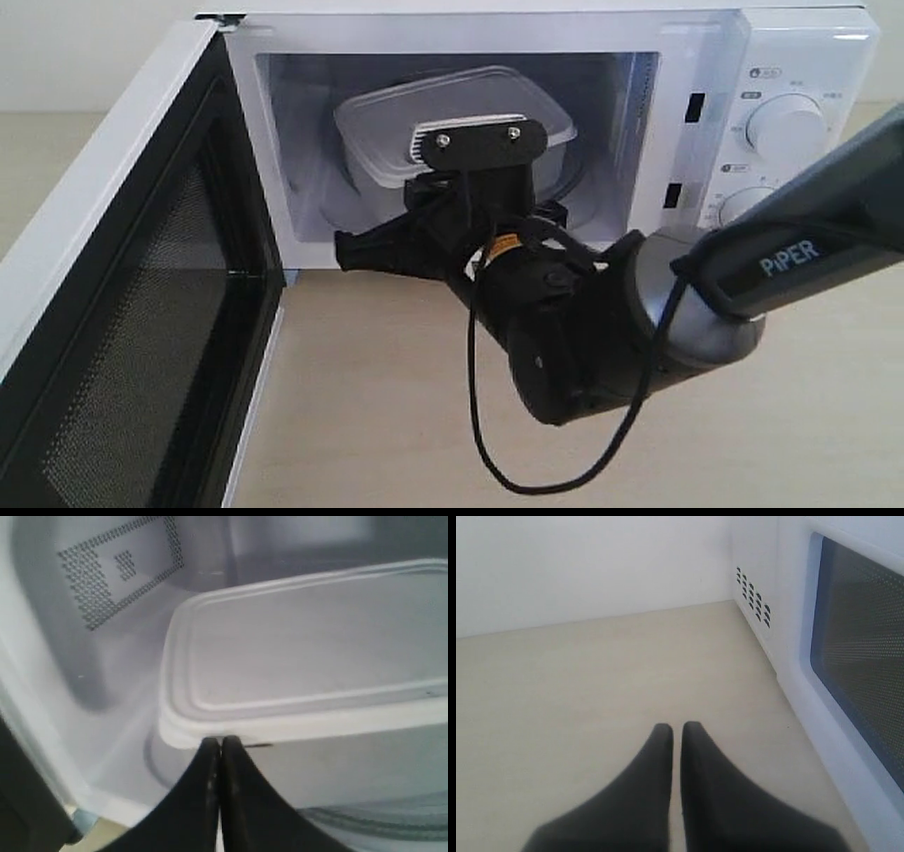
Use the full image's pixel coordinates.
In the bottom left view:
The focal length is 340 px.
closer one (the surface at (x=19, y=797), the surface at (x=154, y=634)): The surface at (x=19, y=797).
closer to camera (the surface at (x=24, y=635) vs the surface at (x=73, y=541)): The surface at (x=24, y=635).
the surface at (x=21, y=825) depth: 7.8 inches.
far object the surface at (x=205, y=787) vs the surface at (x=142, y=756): The surface at (x=142, y=756).
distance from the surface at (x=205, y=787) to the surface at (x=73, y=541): 7.6 inches.
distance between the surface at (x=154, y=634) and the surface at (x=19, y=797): 6.0 inches.
